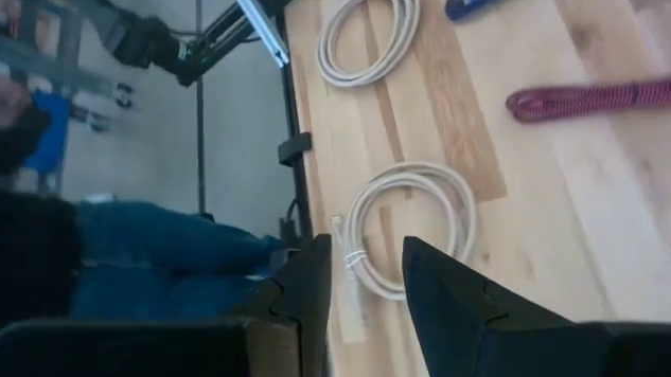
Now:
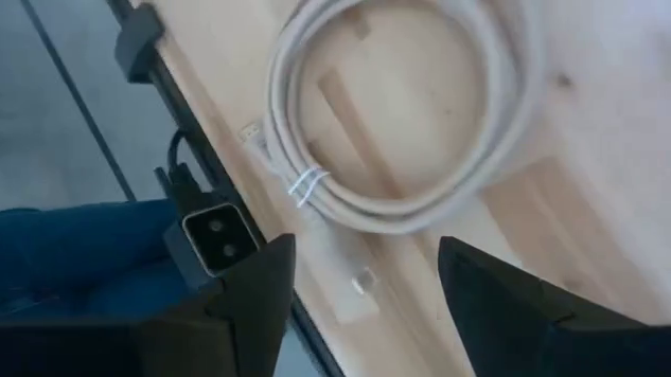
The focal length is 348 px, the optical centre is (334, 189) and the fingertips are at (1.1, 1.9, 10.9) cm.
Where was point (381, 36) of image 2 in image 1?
[416, 201]
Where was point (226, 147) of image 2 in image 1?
[317, 220]
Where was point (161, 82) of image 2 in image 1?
[296, 171]
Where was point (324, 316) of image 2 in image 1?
[335, 337]
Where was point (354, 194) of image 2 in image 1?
[376, 271]
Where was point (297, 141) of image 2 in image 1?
[358, 235]
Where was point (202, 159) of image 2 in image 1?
[302, 221]
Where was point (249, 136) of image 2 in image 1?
[334, 221]
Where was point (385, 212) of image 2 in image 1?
[388, 285]
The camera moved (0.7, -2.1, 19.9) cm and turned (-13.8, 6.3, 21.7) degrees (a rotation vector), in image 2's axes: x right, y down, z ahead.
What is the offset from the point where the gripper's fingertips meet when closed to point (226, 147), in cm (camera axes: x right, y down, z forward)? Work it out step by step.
Match in image 1: (317, 220)
Lens distortion: small
Without the rotation = (317, 220) rotated by (13.8, -6.3, -21.7) degrees = (276, 149)
Parallax in x = 276 − 226 = 50 px
Pixels from centre = 276 − 334 = -58 px
Depth = (focal length × move right − pixels from centre × move ahead) ÷ parallax = (348 × 0.7 − (-58) × 19.9) ÷ 50 = (243.6 − (-1154.2)) ÷ 50 = 1397.8 ÷ 50 = 28.0 cm
Right of the camera = (x − centre x) × depth ÷ focal length = (226 − 334) × 28.0 ÷ 348 = -8.7 cm
Down from the camera = (y − centre y) × depth ÷ focal length = (147 − 189) × 28.0 ÷ 348 = -3.4 cm
Offset = (right, down, depth) − fingertips = (-8.7, -3.4, 28.0) − (1.1, 1.9, 10.9) = (-9.8, -5.3, 17.1) cm
Is that point where the fingertips would close? no
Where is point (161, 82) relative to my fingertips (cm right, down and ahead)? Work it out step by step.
Match in image 1: (296, 171)
Lens distortion: small
Without the rotation = (296, 171) rotated by (13.8, -6.3, -21.7) degrees = (235, 109)
Parallax in x = 235 − 161 = 74 px
Pixels from centre = 235 − 334 = -99 px
Depth = (focal length × move right − pixels from centre × move ahead) ÷ parallax = (348 × 0.7 − (-99) × 19.9) ÷ 74 = (243.6 − (-1970.1)) ÷ 74 = 2213.7 ÷ 74 = 29.9 cm
Right of the camera ≈ -15.0 cm
Down from the camera ≈ -9.3 cm
Offset = (right, down, depth) − fingertips = (-15.0, -9.3, 29.9) − (1.1, 1.9, 10.9) = (-16.1, -11.2, 19.0) cm
Is that point where the fingertips would close? no
